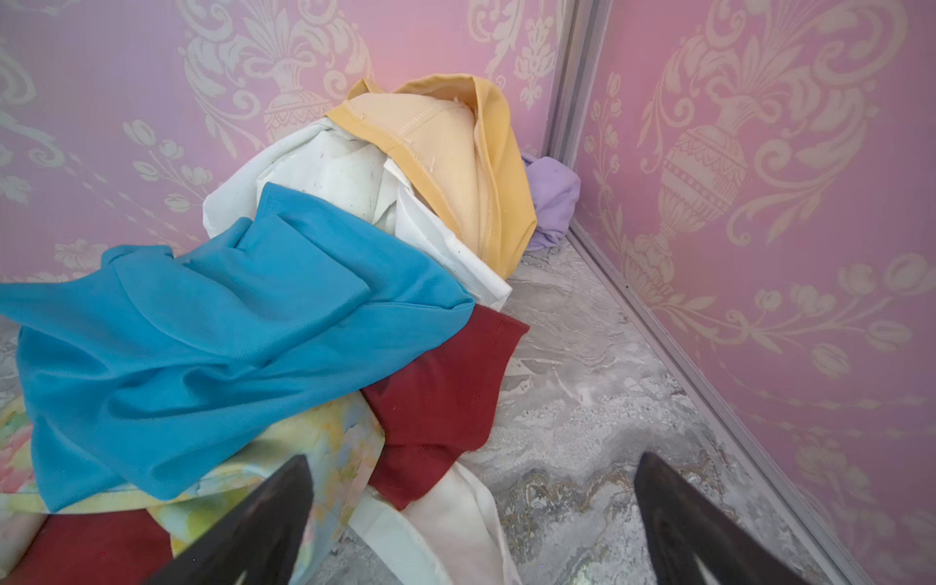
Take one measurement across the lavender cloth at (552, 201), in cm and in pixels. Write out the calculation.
Physical size ≈ 10.2 cm
Edge pixels: (551, 158), (554, 245)
Size in pixels = sqrt((554 - 551)^2 + (245 - 158)^2) = 87 px
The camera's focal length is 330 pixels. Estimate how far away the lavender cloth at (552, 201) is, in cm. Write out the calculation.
Distance = focal length * physical size / size in pixels = 330 * 10.2 / 87 = 38.7 cm
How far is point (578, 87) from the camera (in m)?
0.412
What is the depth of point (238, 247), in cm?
26.3
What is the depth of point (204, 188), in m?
0.372
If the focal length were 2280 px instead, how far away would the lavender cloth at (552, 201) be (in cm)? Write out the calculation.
Distance = focal length * physical size / size in pixels = 2280 * 10.2 / 87 = 267.3 cm
